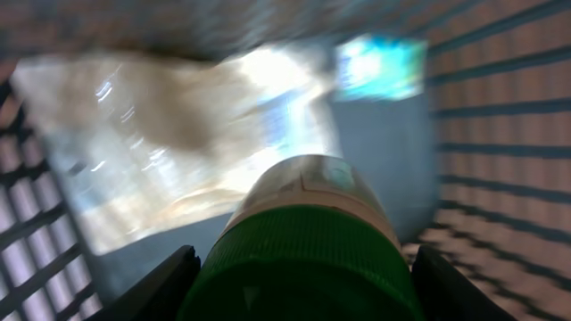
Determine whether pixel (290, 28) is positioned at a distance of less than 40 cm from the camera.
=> Yes
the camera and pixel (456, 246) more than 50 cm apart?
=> No
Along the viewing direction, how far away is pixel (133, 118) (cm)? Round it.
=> About 21 cm
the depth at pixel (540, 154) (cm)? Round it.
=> About 22 cm
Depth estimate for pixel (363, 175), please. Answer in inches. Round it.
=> About 12 in
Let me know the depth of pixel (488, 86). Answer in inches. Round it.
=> About 9 in
